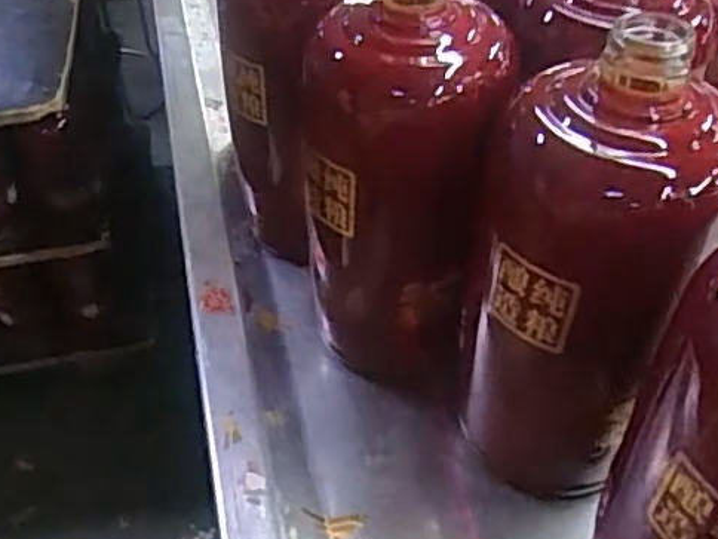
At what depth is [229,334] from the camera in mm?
411

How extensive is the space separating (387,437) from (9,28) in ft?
3.01

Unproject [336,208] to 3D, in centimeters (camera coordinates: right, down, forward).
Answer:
(-0.9, -2.4, 32.9)

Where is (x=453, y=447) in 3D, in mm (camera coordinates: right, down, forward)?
(40, 76, 368)

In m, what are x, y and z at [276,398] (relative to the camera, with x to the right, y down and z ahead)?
(-0.038, 0.059, 0.385)

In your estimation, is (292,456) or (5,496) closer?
(292,456)

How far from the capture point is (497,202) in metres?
0.29

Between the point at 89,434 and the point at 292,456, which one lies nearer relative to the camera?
the point at 292,456

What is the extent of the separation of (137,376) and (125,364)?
2.6cm

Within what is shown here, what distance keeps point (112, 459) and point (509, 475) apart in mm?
1048

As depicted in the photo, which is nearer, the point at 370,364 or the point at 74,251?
the point at 370,364

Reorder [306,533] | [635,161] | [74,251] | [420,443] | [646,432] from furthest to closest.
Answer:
[74,251], [420,443], [306,533], [646,432], [635,161]

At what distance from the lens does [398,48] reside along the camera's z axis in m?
0.30

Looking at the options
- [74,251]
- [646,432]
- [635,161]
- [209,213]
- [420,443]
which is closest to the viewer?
[635,161]

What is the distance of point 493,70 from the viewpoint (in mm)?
310

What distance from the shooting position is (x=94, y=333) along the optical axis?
47.32 inches

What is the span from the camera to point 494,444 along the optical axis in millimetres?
363

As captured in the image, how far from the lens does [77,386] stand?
1246 mm

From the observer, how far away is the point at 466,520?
346mm

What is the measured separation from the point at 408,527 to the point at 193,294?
161 mm

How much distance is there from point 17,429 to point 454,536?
108.6 centimetres

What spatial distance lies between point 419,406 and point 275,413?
65 millimetres

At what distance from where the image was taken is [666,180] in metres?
0.25
